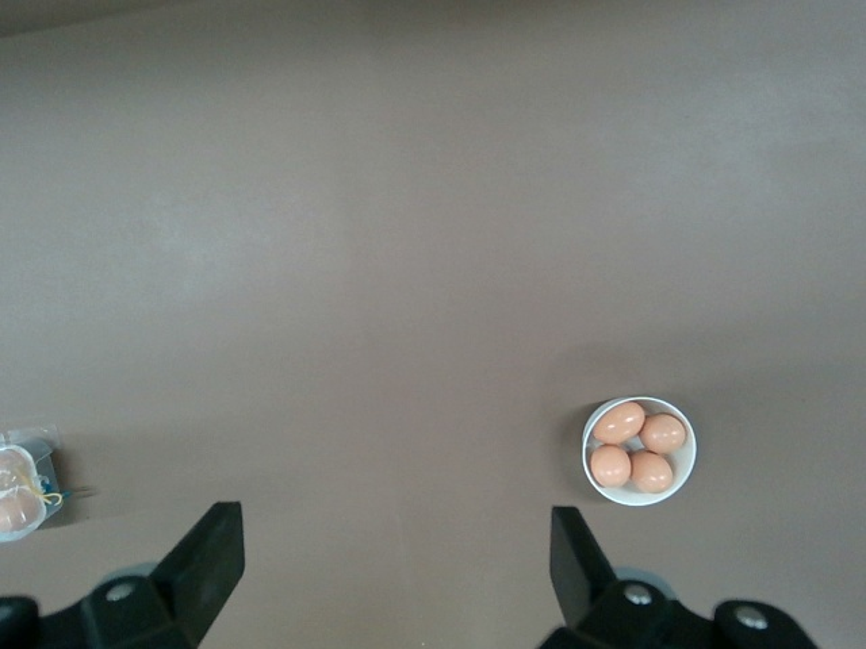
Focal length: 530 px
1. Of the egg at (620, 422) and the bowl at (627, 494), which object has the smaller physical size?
The egg.
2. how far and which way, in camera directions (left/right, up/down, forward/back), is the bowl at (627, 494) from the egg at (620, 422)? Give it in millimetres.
Right 10 mm, then down 78 mm, then forward 7 mm.
